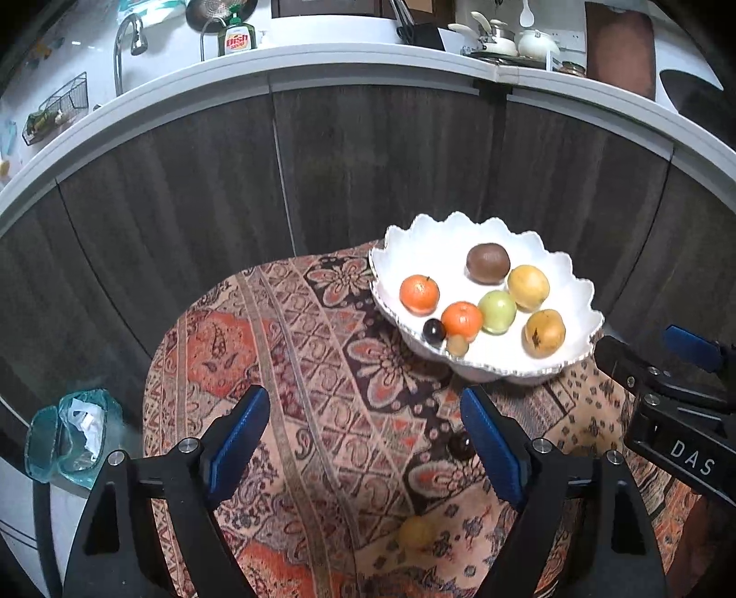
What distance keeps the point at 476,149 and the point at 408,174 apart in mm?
176

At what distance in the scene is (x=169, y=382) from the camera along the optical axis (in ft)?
0.85

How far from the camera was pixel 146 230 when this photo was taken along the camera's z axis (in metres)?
0.35

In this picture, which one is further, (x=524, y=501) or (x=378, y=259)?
(x=378, y=259)

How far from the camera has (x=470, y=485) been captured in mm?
191

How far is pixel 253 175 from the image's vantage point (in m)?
0.38

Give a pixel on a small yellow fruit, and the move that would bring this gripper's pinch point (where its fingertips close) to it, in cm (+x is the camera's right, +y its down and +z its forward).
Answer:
[416,531], offset (3.7, 12.1, 2.3)

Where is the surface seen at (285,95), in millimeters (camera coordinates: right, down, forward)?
(-118, -321, 317)

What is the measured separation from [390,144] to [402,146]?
2.5 cm

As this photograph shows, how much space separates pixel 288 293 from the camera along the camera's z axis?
0.37 metres

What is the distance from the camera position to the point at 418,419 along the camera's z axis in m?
0.24

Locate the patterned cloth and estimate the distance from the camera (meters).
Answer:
[285, 350], 0.301 meters

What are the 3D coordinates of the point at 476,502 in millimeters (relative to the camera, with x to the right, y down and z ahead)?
(90, 154, 179)

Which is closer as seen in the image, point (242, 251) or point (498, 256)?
point (498, 256)

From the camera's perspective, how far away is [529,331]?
0.889 ft

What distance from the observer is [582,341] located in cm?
23.3

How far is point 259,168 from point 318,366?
0.32 m

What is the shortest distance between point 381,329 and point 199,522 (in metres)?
0.29

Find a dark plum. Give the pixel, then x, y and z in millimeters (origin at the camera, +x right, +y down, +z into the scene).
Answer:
(460, 445), at (78, 108, 203)

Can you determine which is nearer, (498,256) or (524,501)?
(524,501)
